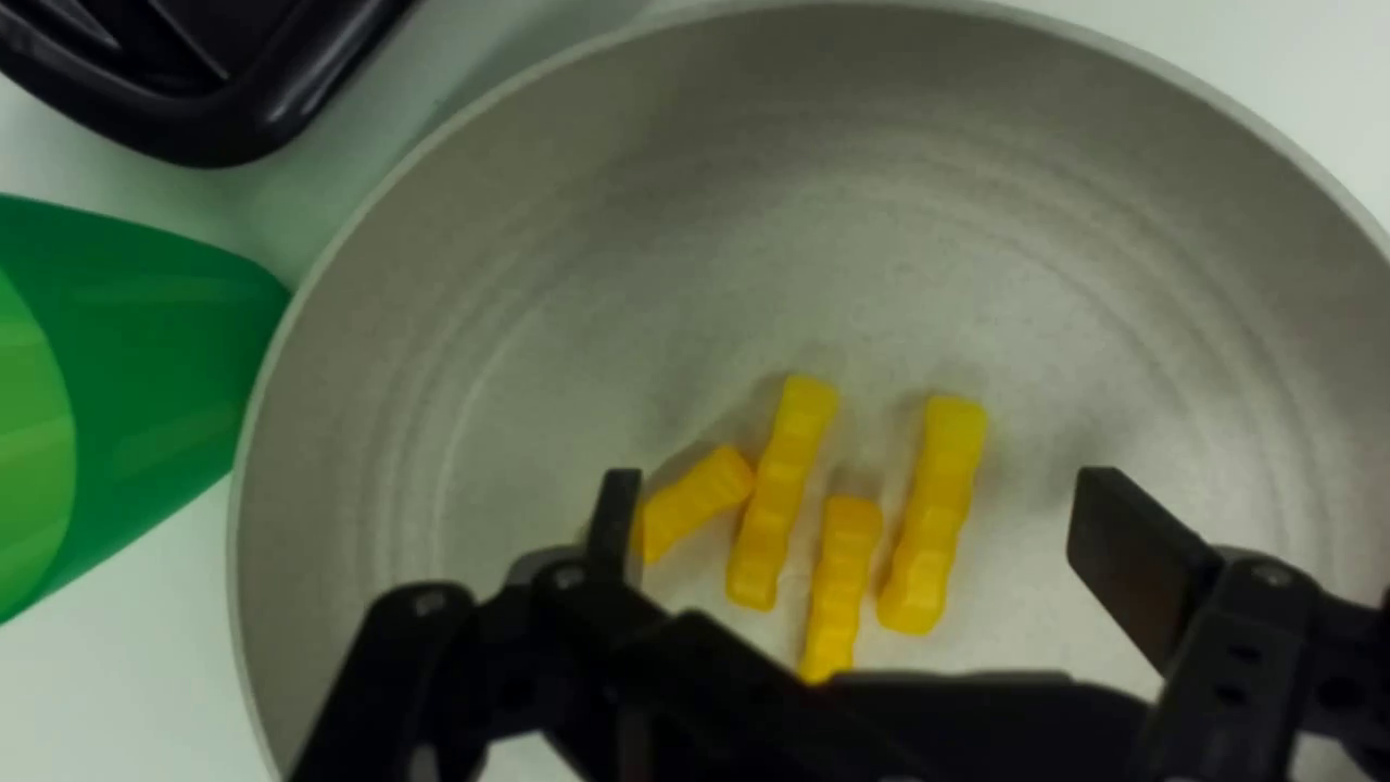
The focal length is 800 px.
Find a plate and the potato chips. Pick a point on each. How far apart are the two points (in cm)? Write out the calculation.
Plate: pixel (696, 250), depth ≈ 17.6 cm
Potato chips: pixel (783, 493), depth ≈ 17.7 cm
Gap in the image plane ≈ 5.7 cm
Depth gap = 17.7 − 17.6 = 0.1 cm
Distance = √(gap in the image plane² + depth gap²) = √(5.7² + 0.1²) = 5.7 cm
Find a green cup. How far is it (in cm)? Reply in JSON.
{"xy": [151, 368], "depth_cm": 14.5}
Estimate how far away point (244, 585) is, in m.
0.17
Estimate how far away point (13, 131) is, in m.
0.20
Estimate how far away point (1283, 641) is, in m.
0.09
